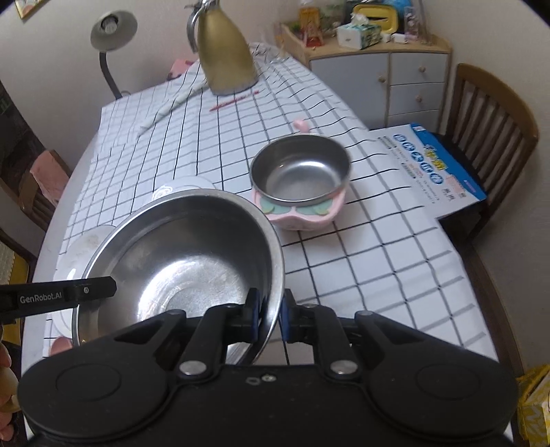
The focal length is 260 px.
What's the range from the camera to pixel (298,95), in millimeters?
536 mm.
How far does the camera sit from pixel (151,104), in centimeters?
69.2 cm.
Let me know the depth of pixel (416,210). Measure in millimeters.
315 mm.
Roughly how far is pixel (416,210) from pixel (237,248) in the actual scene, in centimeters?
26.5 cm.
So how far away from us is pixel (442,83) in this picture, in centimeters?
73.2 cm.
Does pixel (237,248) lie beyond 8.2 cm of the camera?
Yep.
